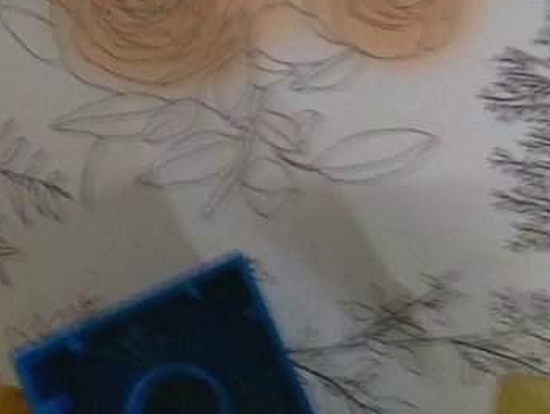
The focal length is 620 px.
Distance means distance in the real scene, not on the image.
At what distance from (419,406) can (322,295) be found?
0.075ft

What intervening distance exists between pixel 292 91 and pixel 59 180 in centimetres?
4.2

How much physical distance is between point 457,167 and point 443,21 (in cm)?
2.6

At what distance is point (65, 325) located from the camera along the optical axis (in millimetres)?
98

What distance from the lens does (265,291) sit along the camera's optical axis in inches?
3.96

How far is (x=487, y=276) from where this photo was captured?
0.339 ft

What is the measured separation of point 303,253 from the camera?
102 mm

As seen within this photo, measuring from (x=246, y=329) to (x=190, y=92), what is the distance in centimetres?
4.3

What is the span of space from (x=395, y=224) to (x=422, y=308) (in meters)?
0.014

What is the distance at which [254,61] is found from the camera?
0.106 meters

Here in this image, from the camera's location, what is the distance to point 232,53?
106mm

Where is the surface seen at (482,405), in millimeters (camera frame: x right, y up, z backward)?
(33, -31, -100)

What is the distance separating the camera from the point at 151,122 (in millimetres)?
103

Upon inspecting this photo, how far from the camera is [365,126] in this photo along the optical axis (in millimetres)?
106

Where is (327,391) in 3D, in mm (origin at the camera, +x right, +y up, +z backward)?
(8, -29, -99)

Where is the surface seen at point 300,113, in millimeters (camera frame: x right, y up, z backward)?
(4, 16, -105)

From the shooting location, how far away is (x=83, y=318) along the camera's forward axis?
0.098 meters
